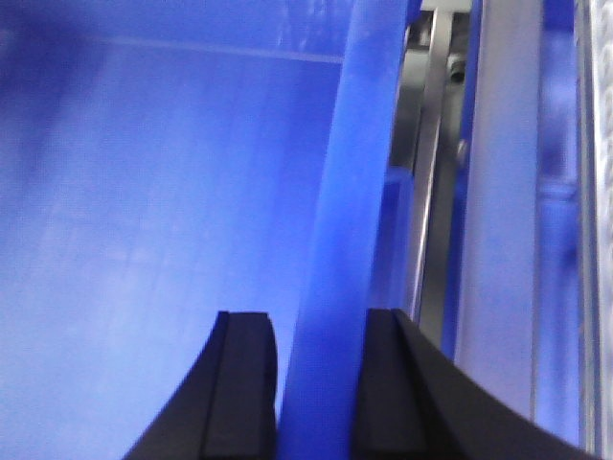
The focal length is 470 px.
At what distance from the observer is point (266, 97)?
307mm

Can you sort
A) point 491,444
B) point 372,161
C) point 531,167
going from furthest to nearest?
point 531,167 → point 372,161 → point 491,444

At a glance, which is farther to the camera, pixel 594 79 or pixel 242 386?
pixel 594 79

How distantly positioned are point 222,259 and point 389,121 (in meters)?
0.160

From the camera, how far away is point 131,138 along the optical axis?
300mm

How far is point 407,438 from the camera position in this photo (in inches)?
2.92

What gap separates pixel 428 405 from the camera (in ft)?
0.251

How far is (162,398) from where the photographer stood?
0.266 m

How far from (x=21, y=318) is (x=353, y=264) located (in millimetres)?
254

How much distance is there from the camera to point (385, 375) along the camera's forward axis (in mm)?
89

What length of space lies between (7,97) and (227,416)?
346 mm

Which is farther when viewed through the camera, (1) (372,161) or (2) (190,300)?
(2) (190,300)

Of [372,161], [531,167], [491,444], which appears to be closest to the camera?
[491,444]

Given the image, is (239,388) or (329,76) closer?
(239,388)

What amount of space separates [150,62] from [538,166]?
0.257 meters

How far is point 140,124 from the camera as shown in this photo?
0.303m

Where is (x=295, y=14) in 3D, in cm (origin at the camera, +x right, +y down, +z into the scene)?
(-0.6, -12.8, 30.4)

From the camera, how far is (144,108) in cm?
30.8

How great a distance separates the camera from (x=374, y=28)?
5.56 inches

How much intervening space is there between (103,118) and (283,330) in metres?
0.182

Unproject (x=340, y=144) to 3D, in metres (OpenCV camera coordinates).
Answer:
(0.009, -0.018, 0.122)

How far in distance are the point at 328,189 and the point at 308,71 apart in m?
0.219

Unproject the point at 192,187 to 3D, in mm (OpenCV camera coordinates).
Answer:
(-65, -15, 271)
